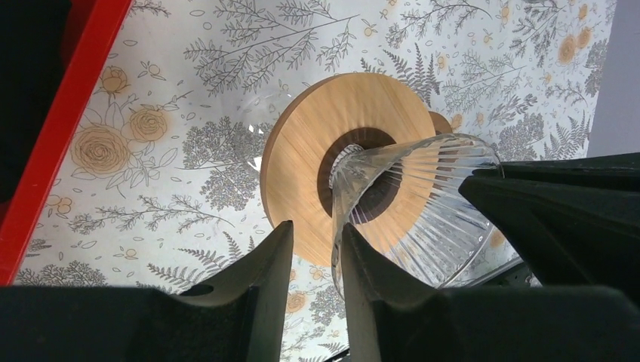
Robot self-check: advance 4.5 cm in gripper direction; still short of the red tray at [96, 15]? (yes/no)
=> Yes.
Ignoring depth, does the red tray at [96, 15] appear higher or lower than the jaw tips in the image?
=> Higher.
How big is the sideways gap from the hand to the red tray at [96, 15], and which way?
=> Left 11.6 cm.
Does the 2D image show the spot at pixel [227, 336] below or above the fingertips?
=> Below.
